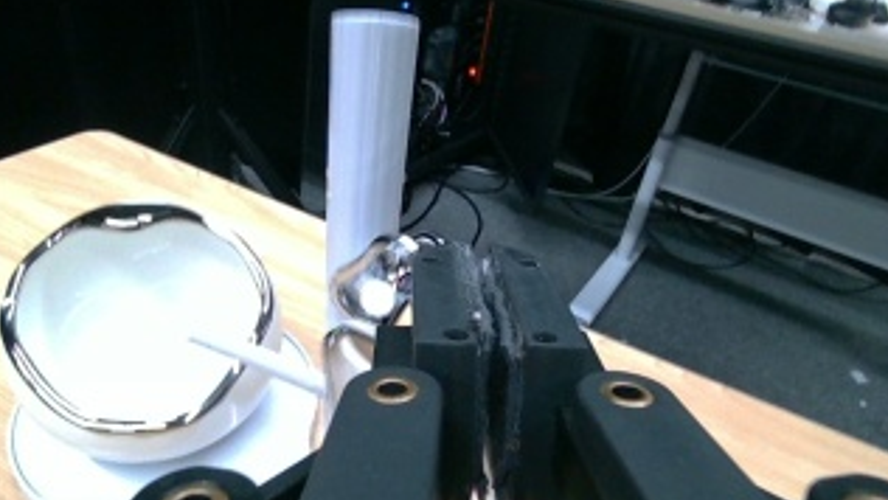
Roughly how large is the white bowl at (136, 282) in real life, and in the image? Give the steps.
True span: about 12.3 cm
Edges: (140, 206), (140, 462)
Span in pixels = 462 - 206 = 256 px
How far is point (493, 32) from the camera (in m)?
1.845
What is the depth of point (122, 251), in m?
0.320
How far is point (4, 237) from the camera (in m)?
0.487
